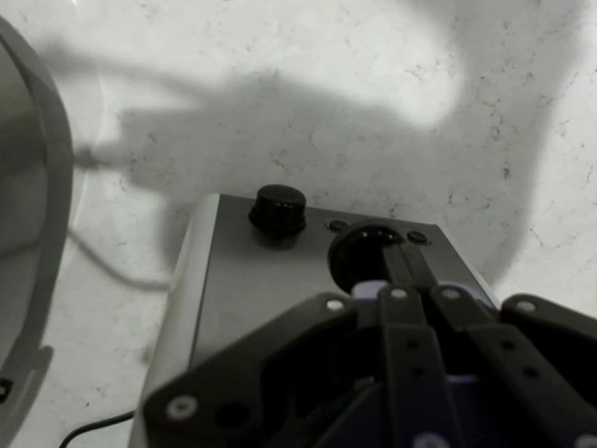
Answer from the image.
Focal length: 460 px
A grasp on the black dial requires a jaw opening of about 30 mm.
